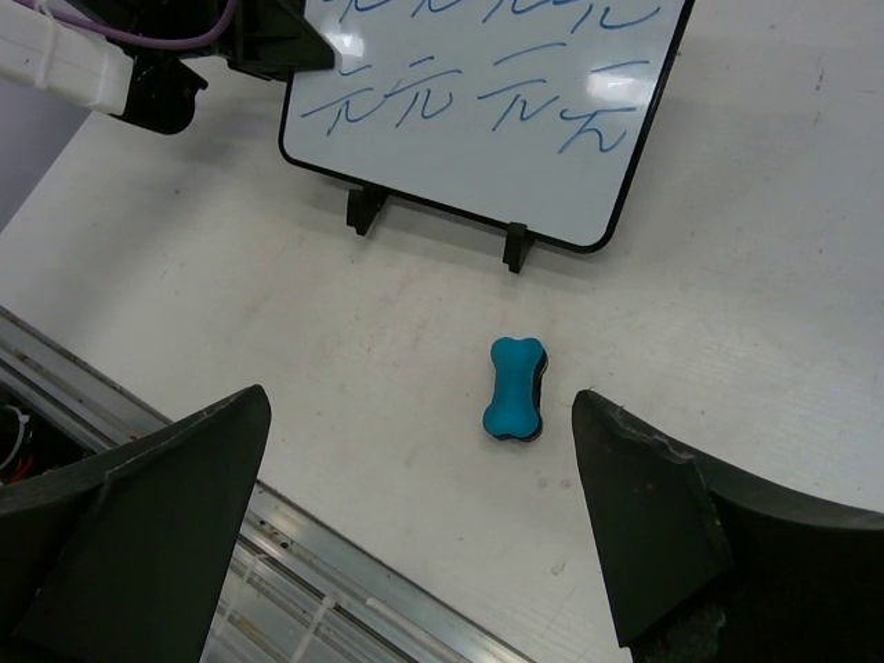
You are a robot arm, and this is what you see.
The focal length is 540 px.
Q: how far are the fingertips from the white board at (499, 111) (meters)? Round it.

0.31m

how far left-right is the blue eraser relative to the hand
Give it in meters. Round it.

0.06m right

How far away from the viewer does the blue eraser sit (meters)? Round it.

0.38m

